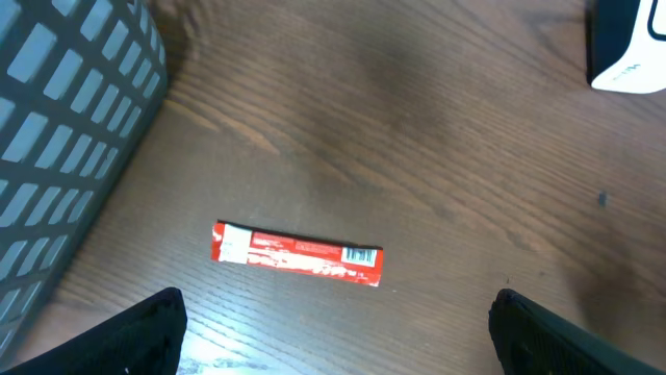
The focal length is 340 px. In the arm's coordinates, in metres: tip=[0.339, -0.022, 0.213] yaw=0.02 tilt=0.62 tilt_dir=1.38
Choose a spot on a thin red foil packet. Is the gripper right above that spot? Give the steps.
Thin red foil packet: pixel (246, 245)
Going straight down, the gripper lands at: (298, 260)
Error right in the image ≈ -0.049 m
Error up in the image ≈ 0.014 m
Image right, in the arm's axes = (cos(yaw), sin(yaw)) = (cos(0.02), sin(0.02)) = (1.000, 0.020)
Image up, in the arm's axes = (-sin(yaw), cos(yaw)) = (-0.020, 1.000)
Move = error right × image right + error up × image up = -0.049 × (1.000, 0.020) + 0.014 × (-0.020, 1.000) = (-0.049, 0.013) m
New position = tip + move = (0.339, -0.022) + (-0.049, 0.013) = (0.290, -0.009) m
Length of the move = √((-0.049)² + 0.013²) = 0.051 m
Lined up (within 0.02 m)? 0.051 ≥ 0.02, so no
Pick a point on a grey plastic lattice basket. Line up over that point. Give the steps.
Grey plastic lattice basket: pixel (84, 72)
Going straight down, the gripper lands at: (298, 260)
Error right in the image ≈ -0.132 m
Error up in the image ≈ 0.114 m
Image right, in the arm's axes = (cos(yaw), sin(yaw)) = (cos(0.02), sin(0.02)) = (1.000, 0.020)
Image up, in the arm's axes = (-sin(yaw), cos(yaw)) = (-0.020, 1.000)
Move = error right × image right + error up × image up = -0.132 × (1.000, 0.020) + 0.114 × (-0.020, 1.000) = (-0.134, 0.111) m
New position = tip + move = (0.339, -0.022) + (-0.134, 0.111) = (0.205, 0.089) m
Length of the move = √((-0.134)² + 0.111²) = 0.174 m
Lined up to begin with (within 0.02 m)? 0.174 ≥ 0.02, so no
